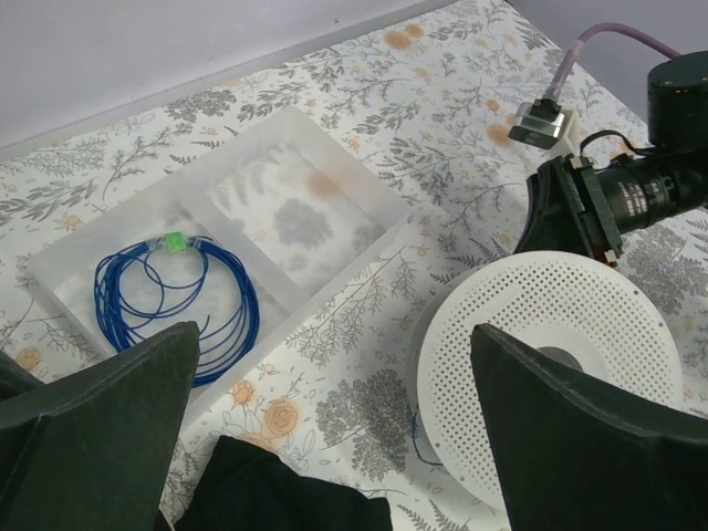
If I wanted my jaws lined up with the white perforated plastic spool located at (549, 295), how far would I slide sideways in centimeters? A rough figure will do. -> Right: 16 centimeters
Which is the shorter reach from the fingertips, the black cloth located at (252, 495) or the translucent plastic bin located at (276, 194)? -> The black cloth
The white perforated plastic spool located at (549, 295): how far in front of the fingers, along the direction the hand points in centimeters? A rough figure will do. -> 14 centimeters
